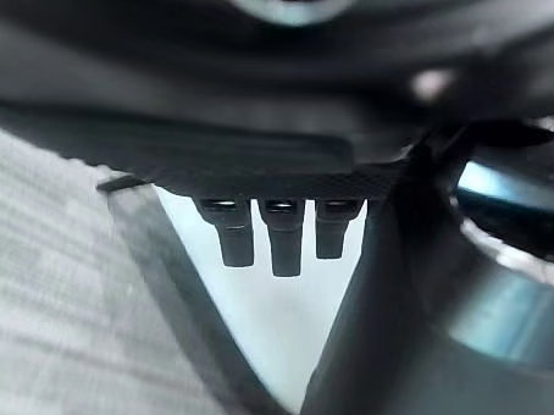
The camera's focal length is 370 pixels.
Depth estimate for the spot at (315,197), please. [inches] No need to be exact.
~4 in
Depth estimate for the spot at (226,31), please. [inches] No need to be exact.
~2 in
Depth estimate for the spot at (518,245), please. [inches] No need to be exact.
~2 in
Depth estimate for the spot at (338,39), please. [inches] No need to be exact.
~2 in
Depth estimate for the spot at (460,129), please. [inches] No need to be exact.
~2 in
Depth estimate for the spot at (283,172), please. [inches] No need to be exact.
~3 in
